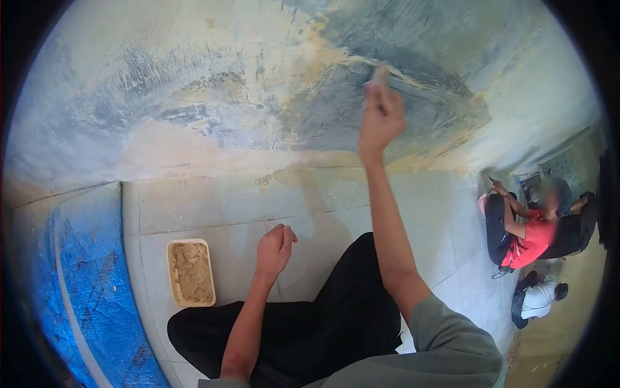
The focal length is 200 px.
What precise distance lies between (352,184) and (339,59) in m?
0.47

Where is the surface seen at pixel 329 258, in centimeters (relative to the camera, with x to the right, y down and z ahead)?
(6.5, 17.8, 57.1)

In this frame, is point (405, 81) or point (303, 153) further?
point (303, 153)

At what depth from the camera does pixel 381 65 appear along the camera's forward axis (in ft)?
0.84

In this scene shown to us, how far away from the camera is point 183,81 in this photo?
0.22m

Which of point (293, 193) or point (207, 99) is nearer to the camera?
point (207, 99)

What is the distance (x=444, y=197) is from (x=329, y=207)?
627 mm

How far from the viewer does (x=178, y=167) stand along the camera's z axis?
1.517ft

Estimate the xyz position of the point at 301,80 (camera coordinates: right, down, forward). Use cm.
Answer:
(-1.1, -19.4, 28.8)

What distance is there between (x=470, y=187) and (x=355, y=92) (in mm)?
1091

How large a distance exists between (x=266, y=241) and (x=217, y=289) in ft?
0.83

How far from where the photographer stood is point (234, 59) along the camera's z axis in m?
0.22

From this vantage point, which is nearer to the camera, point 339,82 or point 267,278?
point 339,82

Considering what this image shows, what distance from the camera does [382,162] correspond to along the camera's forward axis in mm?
331

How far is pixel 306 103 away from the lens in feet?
1.13

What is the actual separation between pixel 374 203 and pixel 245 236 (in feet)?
1.18

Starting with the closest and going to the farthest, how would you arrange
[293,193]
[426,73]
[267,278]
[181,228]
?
1. [426,73]
2. [267,278]
3. [181,228]
4. [293,193]

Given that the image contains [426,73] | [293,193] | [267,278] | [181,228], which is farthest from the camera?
[293,193]

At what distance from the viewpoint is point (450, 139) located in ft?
1.85

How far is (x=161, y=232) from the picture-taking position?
0.45 metres

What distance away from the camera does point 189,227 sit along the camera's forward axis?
47.9 cm

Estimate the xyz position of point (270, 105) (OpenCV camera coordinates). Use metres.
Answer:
(-0.068, -0.171, 0.332)

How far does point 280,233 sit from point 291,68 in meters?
0.32
